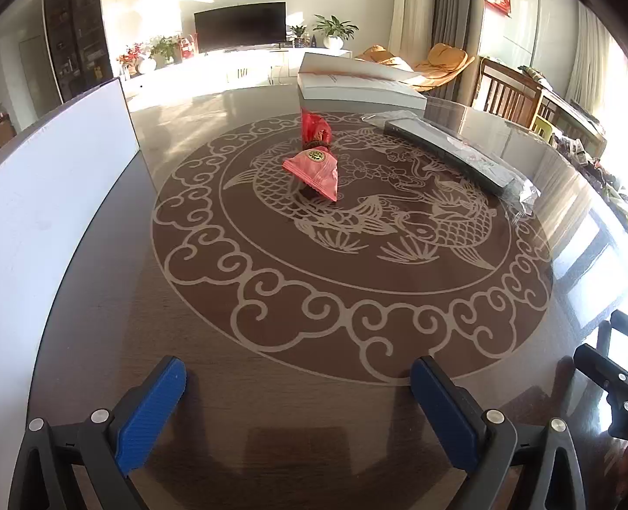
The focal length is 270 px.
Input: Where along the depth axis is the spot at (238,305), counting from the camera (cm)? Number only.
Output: 13.1
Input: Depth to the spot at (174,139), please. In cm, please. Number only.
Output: 27.3
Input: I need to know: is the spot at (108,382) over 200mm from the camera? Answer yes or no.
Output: no
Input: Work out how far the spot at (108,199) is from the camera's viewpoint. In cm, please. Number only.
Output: 19.7
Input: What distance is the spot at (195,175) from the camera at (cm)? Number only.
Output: 21.3
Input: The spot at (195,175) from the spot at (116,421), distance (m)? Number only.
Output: 0.205
